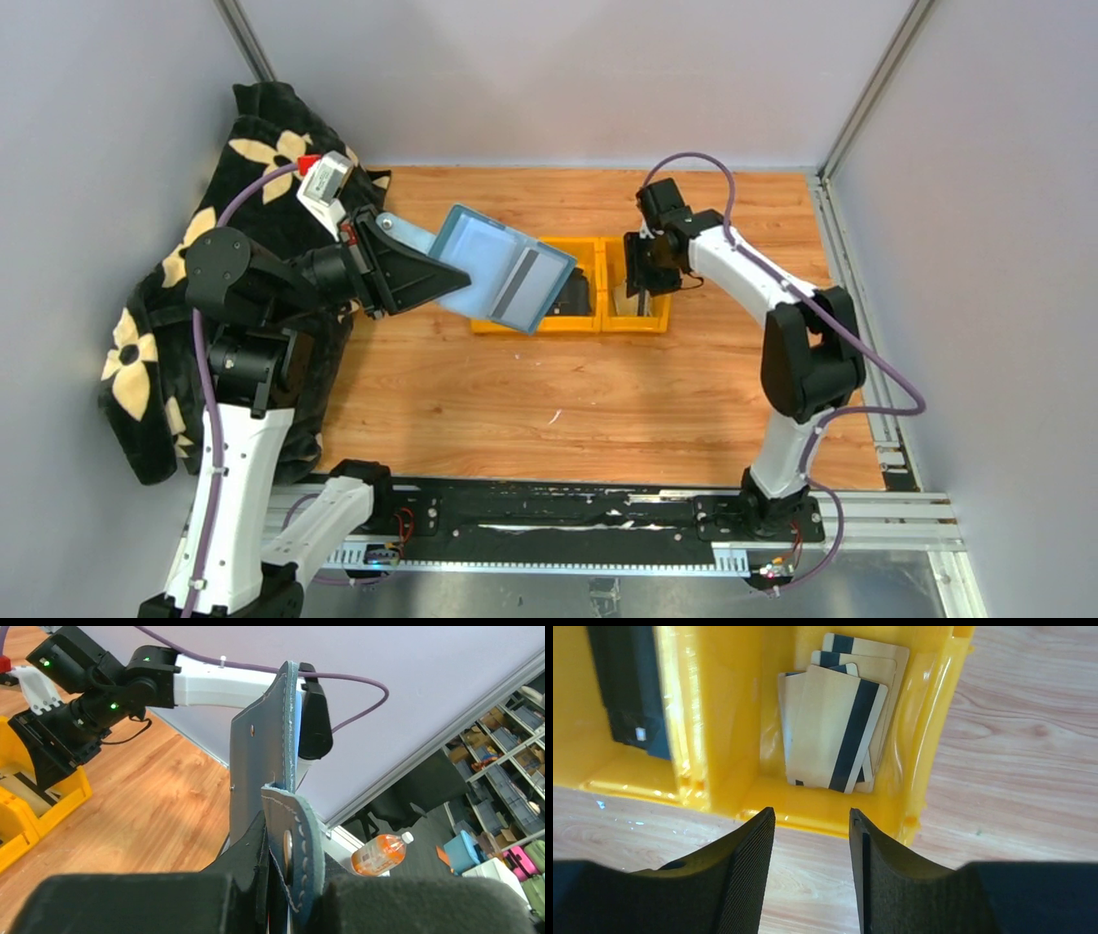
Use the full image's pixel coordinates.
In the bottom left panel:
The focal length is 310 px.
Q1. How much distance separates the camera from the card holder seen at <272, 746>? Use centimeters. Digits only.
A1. 13.1

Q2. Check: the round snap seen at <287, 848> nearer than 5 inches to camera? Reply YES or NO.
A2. YES

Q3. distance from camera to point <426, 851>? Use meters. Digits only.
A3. 3.648

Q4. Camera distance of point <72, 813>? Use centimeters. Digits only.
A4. 57.2

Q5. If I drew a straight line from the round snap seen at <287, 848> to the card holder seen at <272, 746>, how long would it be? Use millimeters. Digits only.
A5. 57

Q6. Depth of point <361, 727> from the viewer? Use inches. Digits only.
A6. 33.6

